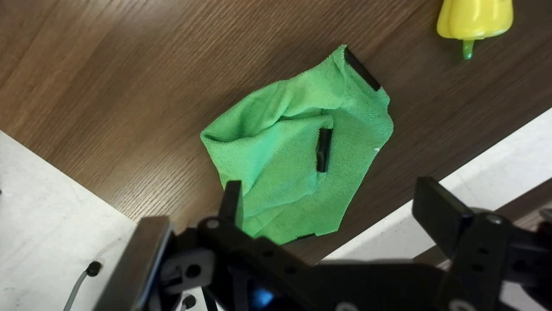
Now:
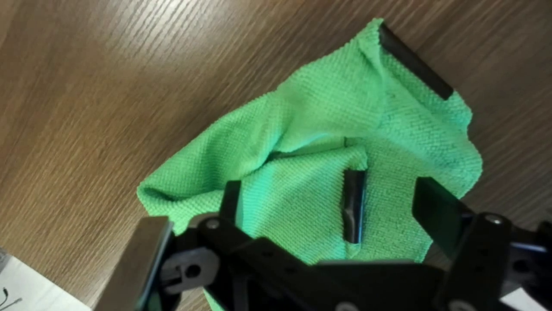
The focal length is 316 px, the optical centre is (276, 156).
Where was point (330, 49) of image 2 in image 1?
[317, 58]
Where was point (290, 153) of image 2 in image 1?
[290, 117]
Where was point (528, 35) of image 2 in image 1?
[418, 59]
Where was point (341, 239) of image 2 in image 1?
[315, 170]
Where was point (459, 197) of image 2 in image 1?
[380, 144]
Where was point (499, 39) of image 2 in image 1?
[404, 60]
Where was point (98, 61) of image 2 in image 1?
[171, 54]
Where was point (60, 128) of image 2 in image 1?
[136, 95]
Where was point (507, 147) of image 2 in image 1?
[407, 118]
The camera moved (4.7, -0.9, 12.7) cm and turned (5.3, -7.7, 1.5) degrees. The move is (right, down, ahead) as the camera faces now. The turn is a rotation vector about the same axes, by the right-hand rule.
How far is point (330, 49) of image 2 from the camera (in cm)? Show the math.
Match in image 1: (317, 58)
Lens distortion: small
Without the rotation = (317, 58) rotated by (-5.3, 7.7, -1.5) degrees = (357, 86)
Disparity in y = 86 - 49 = 37 px
Pixels from centre = 86 - 156 = -70 px
Depth = (focal length × move down - pixels from centre × move ahead) / disparity = (316 × (-0.9) - (-70) × 12.7) / 37 = (-284.4 - (-889)) / 37 = 604.6 / 37 = 16.3 cm
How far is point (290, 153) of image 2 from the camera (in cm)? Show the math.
Match in image 1: (290, 117)
Lens distortion: small
Without the rotation = (290, 117) rotated by (-5.3, 7.7, -1.5) degrees = (332, 145)
Disparity in x = 332 - 290 = 42 px
Pixels from centre = 332 - 276 = 56 px
Depth = (focal length × move right - pixels from centre × move ahead) / disparity = (316 × 4.7 - 56 × 12.7) / 42 = (1485.2 - 711.2) / 42 = 774 / 42 = 18.4 cm
